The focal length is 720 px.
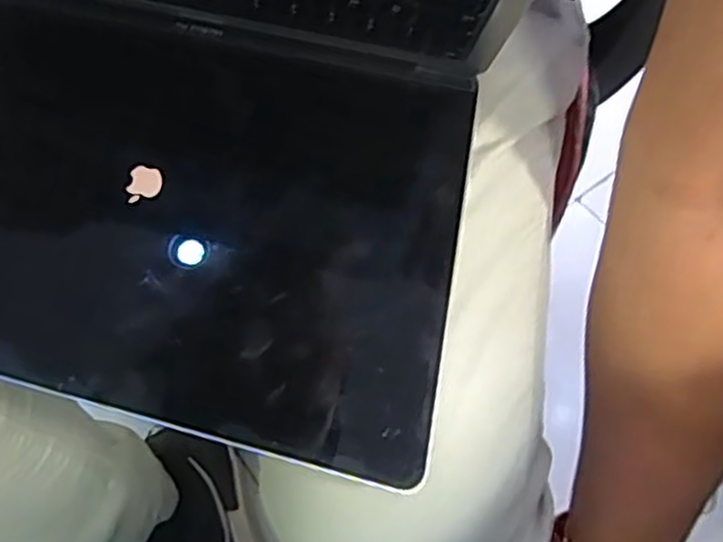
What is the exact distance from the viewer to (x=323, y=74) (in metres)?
0.371

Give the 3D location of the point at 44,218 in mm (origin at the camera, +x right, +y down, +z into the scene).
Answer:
(-153, -25, 323)

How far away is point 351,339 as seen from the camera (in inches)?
12.76

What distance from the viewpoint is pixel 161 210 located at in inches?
13.05

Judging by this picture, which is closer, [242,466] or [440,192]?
[440,192]

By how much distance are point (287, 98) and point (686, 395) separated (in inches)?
9.03

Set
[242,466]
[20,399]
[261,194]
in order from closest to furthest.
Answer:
1. [261,194]
2. [20,399]
3. [242,466]

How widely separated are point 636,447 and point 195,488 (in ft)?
1.477

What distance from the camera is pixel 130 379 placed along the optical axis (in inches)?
11.94

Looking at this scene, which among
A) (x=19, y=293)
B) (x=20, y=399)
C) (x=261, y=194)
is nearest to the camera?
(x=19, y=293)

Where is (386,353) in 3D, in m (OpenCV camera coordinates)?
(0.007, 0.034, 0.323)

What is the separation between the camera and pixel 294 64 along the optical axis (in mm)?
374

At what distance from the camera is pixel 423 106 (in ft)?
1.207

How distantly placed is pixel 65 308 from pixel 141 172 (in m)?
0.074

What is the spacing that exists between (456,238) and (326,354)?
0.083 metres

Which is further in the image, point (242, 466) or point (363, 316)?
point (242, 466)

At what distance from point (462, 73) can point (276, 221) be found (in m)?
0.128

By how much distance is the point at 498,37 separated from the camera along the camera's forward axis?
33.6cm

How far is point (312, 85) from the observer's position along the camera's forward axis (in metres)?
0.370

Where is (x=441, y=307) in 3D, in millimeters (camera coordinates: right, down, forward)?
(32, 14, 334)

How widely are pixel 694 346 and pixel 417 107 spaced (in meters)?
0.162

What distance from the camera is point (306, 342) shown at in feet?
1.048
